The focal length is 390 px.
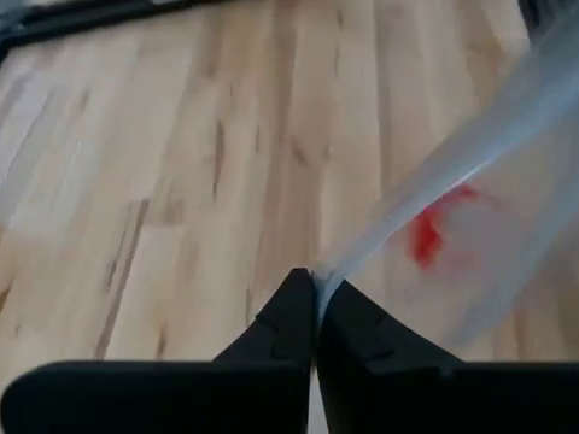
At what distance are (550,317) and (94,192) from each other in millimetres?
428

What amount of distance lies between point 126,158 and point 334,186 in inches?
9.59

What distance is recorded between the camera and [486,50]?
0.401m

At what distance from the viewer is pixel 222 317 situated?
1.026ft

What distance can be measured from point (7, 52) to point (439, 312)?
2.524 ft

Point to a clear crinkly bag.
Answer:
(487, 206)

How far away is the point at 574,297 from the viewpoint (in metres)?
0.266

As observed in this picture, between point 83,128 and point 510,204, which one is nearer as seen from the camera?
point 510,204

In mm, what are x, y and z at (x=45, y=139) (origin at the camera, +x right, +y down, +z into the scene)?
(-317, -101, 491)

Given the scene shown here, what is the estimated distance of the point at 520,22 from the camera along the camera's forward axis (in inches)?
16.19

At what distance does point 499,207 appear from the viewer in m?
0.309

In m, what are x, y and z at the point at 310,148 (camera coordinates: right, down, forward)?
(0.020, -0.066, 0.383)

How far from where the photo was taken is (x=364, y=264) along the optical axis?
1.015 ft

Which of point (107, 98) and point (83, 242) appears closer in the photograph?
point (83, 242)

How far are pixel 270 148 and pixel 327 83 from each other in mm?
100

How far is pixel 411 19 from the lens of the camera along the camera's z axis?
17.67 inches

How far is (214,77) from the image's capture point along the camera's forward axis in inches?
18.66

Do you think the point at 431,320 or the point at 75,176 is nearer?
the point at 431,320
